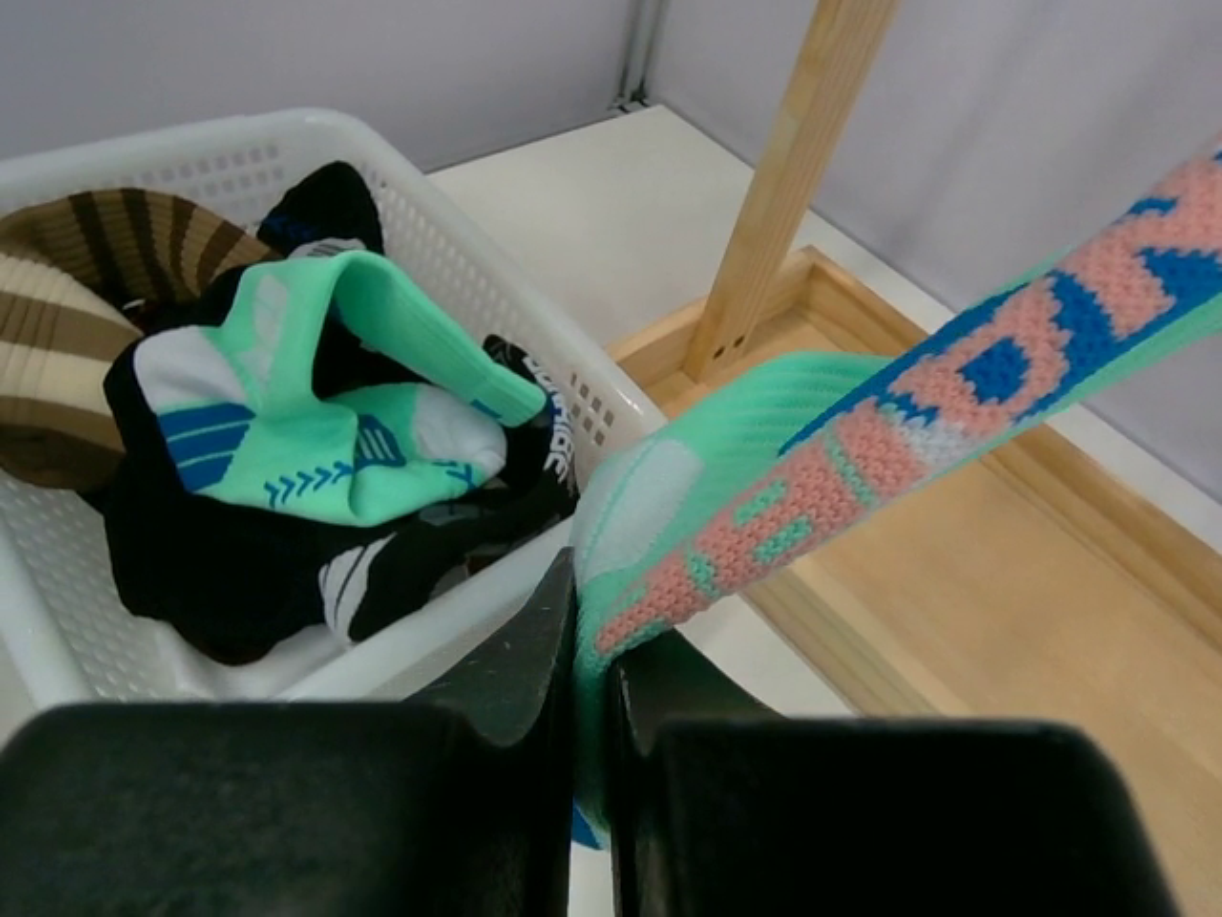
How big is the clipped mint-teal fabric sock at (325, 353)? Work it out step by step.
Physical span ≈ 12.4 cm
Edge pixels: (285, 260), (397, 516)
Span in pixels = √((397 − 285)² + (516 − 260)²) = 279 px
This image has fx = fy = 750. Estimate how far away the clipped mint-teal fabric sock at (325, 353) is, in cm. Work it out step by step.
Distance from the camera = focal length × physical span / span in pixels = 750 × 12.4 / 279 = 33.3 cm
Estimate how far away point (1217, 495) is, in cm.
56.7
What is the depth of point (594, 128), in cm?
71.5
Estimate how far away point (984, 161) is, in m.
0.595
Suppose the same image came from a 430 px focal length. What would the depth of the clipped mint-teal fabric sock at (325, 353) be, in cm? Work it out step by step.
Distance from the camera = focal length × physical span / span in pixels = 430 × 12.4 / 279 = 19.1 cm
